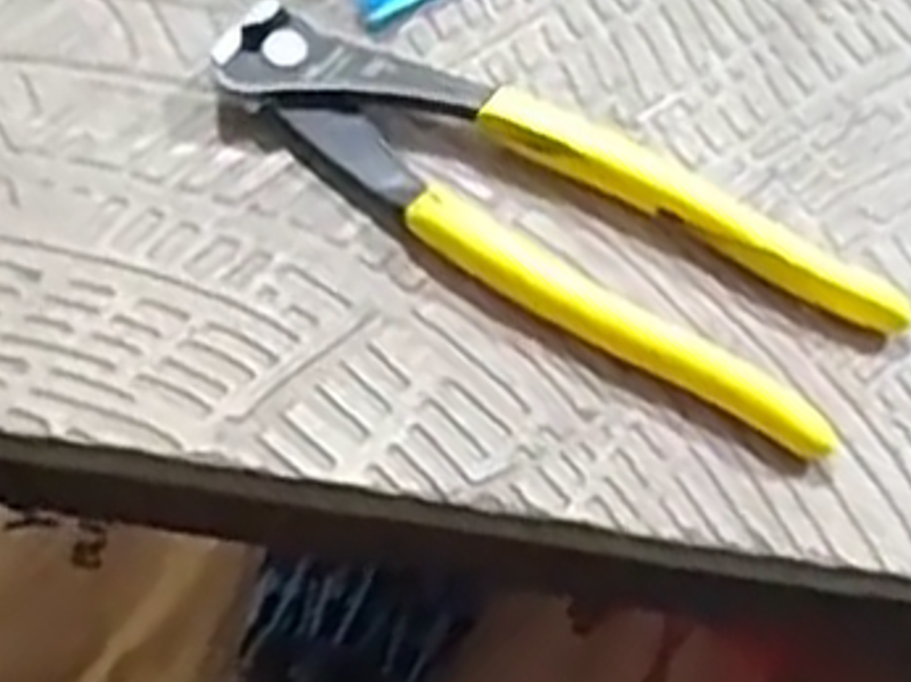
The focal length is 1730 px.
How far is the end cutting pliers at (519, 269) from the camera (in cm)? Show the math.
Edges: (271, 0), (893, 333)
Physical span across the view ≈ 16.0 cm
Span in pixels = √((893 - 271)² + (333 - 0)²) = 706 px
Depth = focal length · physical span / span in pixels = 1730 · 16.0 / 706 = 39.2 cm
